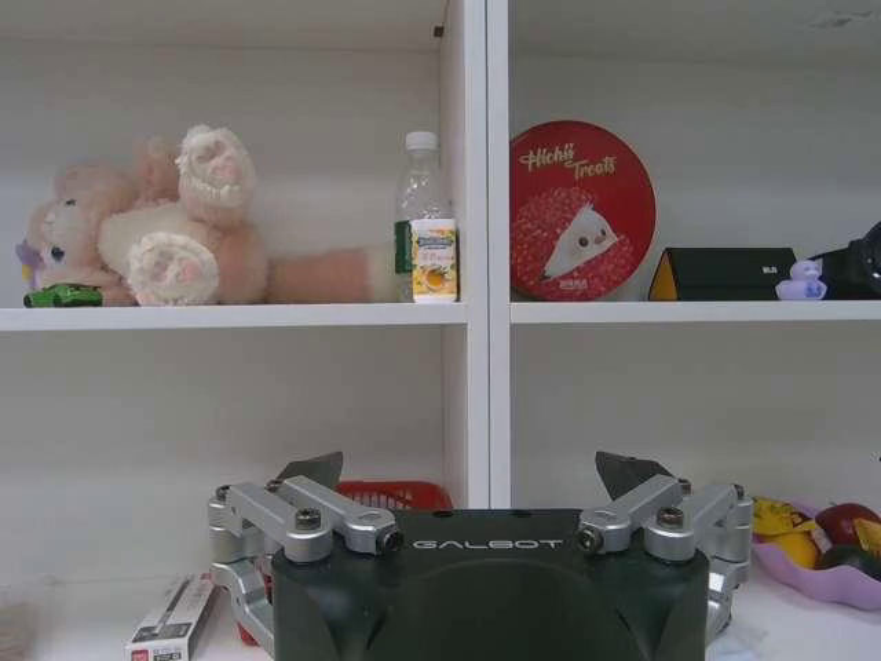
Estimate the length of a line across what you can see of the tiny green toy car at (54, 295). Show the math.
True span ≈ 7.4 cm
Edge pixels: (25, 296), (100, 294)
Span in pixels = √((100 - 25)² + (296 - 294)²) = 75 px
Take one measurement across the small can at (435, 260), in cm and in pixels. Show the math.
True span ≈ 4.0 cm
Edge pixels: (413, 261), (455, 260)
Span in pixels = √((455 - 413)² + (261 - 260)²) = 42 px
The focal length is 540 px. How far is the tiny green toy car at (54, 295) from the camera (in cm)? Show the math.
Distance = focal length · true span / span in pixels = 540 · 7.4 / 75 = 53.3 cm
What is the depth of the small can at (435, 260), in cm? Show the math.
Distance = focal length · true span / span in pixels = 540 · 4.0 / 42 = 51.4 cm
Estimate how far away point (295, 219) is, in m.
0.68
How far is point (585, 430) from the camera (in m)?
0.74
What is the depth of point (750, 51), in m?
0.69
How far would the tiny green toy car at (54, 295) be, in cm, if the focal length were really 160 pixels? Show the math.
Distance = focal length · true span / span in pixels = 160 · 7.4 / 75 = 15.8 cm
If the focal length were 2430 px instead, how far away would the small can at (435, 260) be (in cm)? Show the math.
Distance = focal length · true span / span in pixels = 2430 · 4.0 / 42 = 231.4 cm
